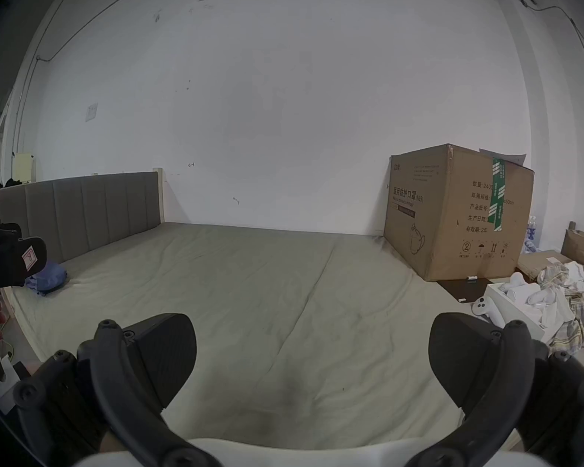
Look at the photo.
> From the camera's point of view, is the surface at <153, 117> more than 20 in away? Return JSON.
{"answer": true}
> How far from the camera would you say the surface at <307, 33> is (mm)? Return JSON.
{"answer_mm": 935}
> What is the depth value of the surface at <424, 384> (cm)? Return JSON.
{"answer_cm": 26.7}
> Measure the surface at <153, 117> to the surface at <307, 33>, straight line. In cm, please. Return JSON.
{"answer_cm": 122.2}
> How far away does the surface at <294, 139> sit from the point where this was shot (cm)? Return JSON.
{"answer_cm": 114.7}
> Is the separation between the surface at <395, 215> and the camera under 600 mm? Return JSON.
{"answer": false}
